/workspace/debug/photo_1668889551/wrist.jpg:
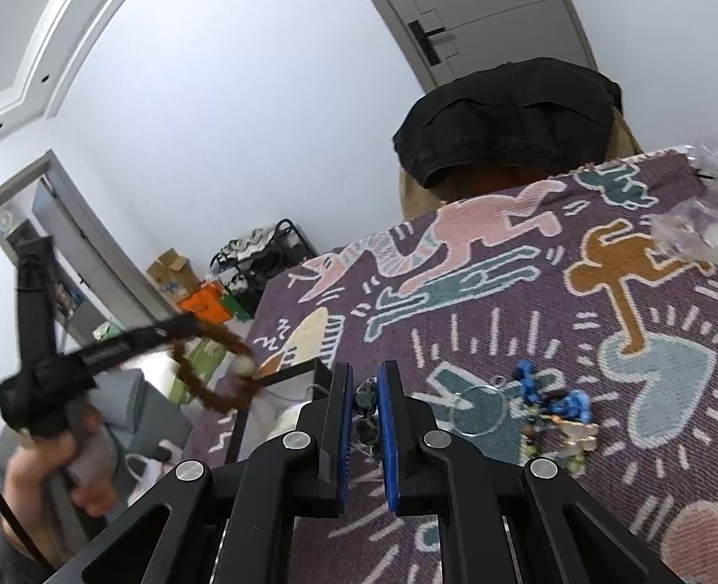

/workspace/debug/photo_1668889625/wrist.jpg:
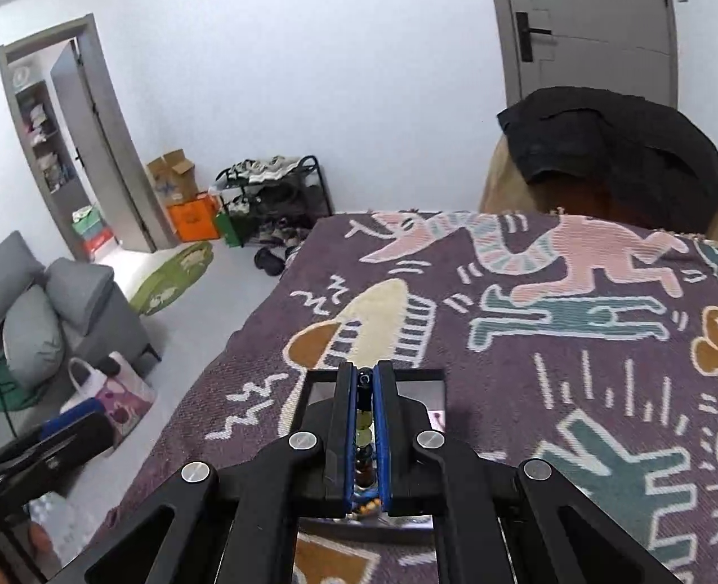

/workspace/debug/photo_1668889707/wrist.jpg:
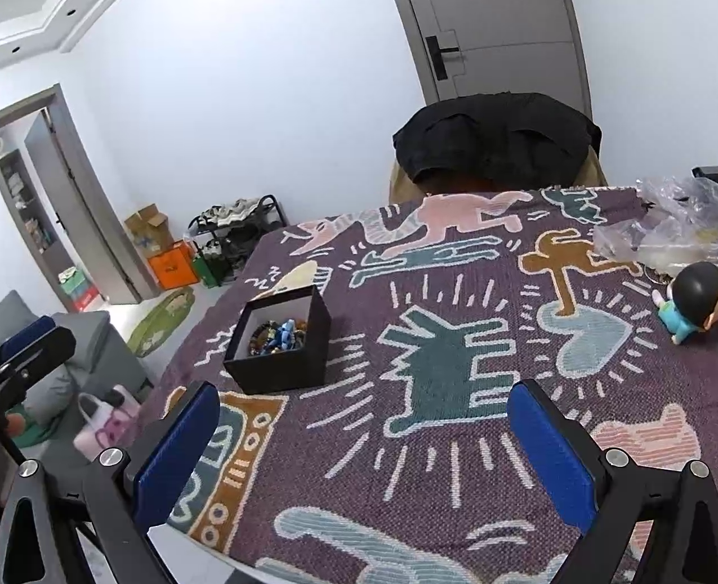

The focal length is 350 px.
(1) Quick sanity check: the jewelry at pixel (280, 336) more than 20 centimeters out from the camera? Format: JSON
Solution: {"value": true}
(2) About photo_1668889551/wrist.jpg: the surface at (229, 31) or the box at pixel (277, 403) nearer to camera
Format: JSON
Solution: {"value": "box at pixel (277, 403)"}
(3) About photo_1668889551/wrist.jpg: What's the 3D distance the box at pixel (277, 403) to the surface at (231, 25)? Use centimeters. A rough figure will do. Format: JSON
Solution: {"value_cm": 184}
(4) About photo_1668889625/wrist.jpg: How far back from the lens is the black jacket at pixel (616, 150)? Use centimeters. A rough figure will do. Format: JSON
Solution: {"value_cm": 45}
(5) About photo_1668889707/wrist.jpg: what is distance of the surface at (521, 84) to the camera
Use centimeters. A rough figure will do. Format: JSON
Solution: {"value_cm": 136}
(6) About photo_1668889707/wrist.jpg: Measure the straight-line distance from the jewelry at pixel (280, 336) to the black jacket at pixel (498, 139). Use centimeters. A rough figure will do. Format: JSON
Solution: {"value_cm": 64}
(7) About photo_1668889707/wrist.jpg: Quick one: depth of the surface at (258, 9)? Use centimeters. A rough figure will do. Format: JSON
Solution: {"value_cm": 134}
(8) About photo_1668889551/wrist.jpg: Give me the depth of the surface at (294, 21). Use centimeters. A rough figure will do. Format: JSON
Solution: {"value_cm": 128}
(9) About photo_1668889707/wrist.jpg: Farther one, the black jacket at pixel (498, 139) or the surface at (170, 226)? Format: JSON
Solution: {"value": "surface at (170, 226)"}
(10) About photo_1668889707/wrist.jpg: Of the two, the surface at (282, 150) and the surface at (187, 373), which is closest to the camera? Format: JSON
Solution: {"value": "surface at (187, 373)"}
